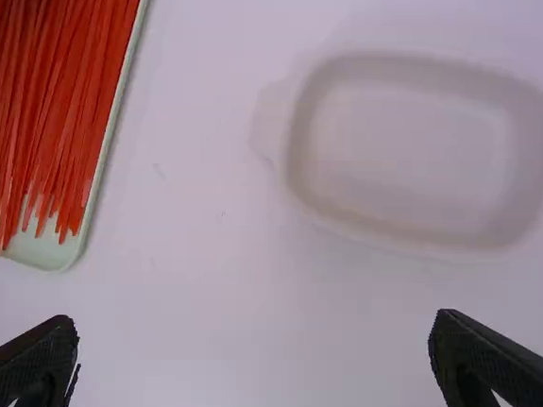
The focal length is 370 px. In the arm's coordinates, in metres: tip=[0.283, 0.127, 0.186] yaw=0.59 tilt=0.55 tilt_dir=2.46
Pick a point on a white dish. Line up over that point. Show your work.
White dish: pixel (415, 153)
Going straight down, the gripper lands at: (304, 256)
Offset right in the picture ≈ 0.092 m
Offset up in the picture ≈ 0.083 m
Picture right, in the arm's axes = (cos(yaw), sin(yaw)) = (cos(0.59), sin(0.59)) = (0.831, 0.556)
Picture up, in the arm's axes = (-sin(yaw), cos(yaw)) = (-0.556, 0.831)
Move = offset right × picture right + offset up × picture up = 0.092 × (0.831, 0.556) + 0.083 × (-0.556, 0.831) = (0.030, 0.120) m
Target = tip + move = (0.283, 0.127) + (0.030, 0.120) = (0.313, 0.247) m
Distance to move = √(0.030² + 0.120²) = 0.124 m
Lined up already (within 0.02 m)? 0.124 ≥ 0.02, so no
